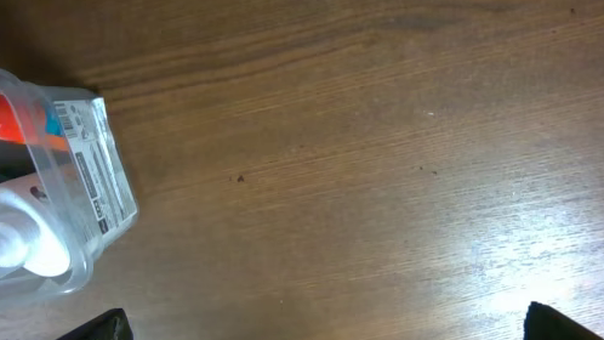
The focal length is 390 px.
(1) Estimate the camera's range to pixel 465,329. Use millimetres.
Solution: Looking through the camera, pixel 465,329 is about 332 mm away.
(2) farther from camera: pixel 10,231 than pixel 229,112?
Solution: no
(3) What depth does the camera see pixel 233,270 at in millimetres?
Solution: From the lens, pixel 233,270 is about 333 mm away.
